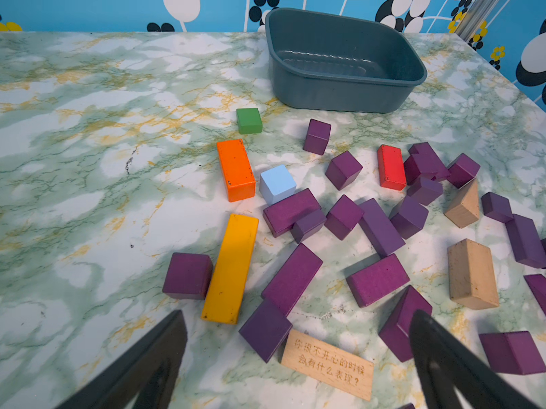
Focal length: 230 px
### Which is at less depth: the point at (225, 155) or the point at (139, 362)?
point at (139, 362)

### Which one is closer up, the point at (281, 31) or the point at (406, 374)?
point at (406, 374)

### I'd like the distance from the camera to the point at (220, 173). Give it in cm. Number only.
27.7

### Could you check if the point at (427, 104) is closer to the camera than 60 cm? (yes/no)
yes

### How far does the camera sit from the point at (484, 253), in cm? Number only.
23.2

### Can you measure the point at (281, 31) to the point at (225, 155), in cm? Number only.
25.8

